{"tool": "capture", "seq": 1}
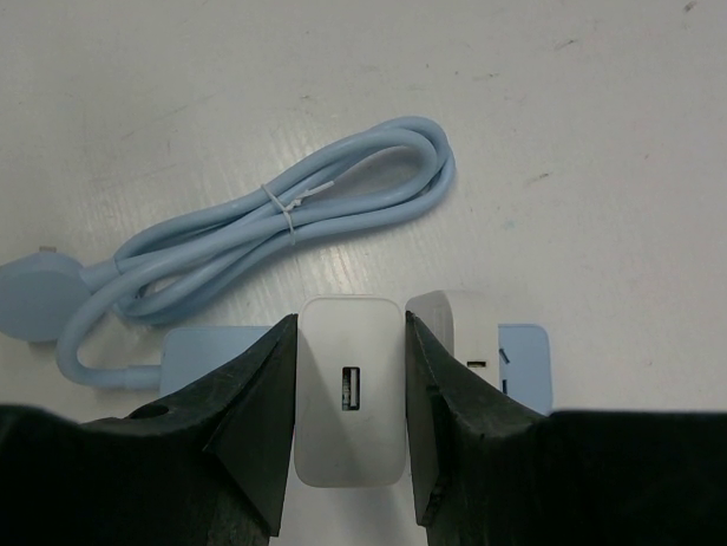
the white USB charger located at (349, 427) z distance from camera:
127 millimetres
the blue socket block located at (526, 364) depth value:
225 millimetres
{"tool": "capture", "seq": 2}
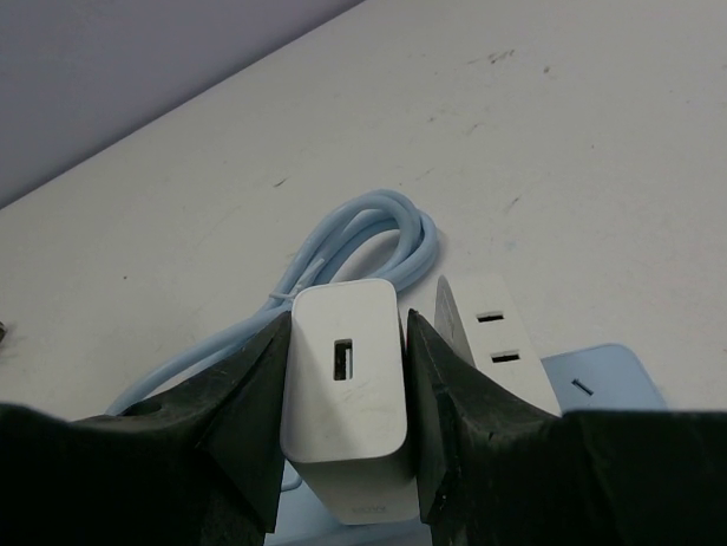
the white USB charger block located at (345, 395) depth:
115 millimetres
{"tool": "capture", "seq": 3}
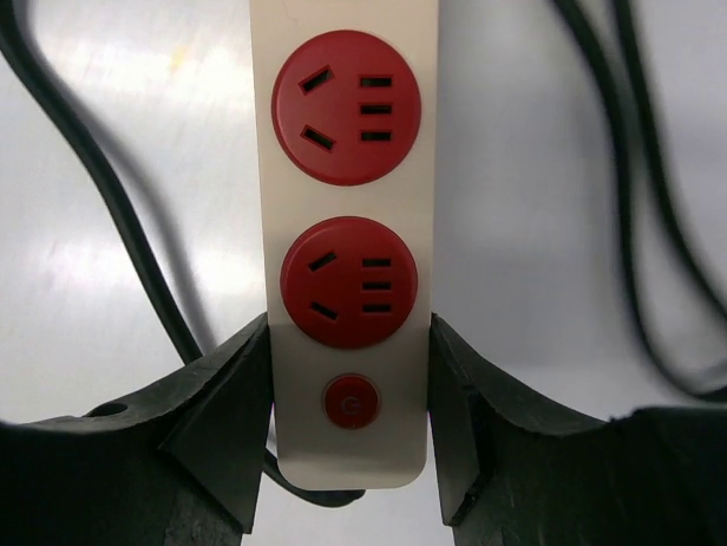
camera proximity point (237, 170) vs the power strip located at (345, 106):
The power strip located at (345, 106)
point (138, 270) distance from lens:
157 millimetres
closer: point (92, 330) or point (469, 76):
Point (469, 76)
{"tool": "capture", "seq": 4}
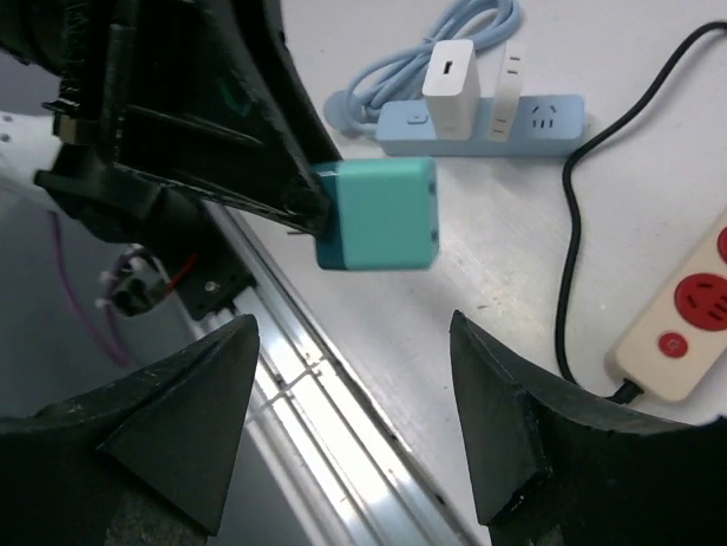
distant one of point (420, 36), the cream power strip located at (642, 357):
Point (420, 36)
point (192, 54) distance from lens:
163 millimetres
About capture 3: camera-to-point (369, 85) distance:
106 millimetres
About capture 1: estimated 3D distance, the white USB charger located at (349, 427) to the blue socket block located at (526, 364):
129 millimetres
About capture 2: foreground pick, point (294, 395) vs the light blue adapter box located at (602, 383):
Point (294, 395)
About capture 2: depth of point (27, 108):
456 millimetres
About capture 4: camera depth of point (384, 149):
431 millimetres
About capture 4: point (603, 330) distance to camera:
323 millimetres
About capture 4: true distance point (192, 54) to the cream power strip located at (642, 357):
291 millimetres
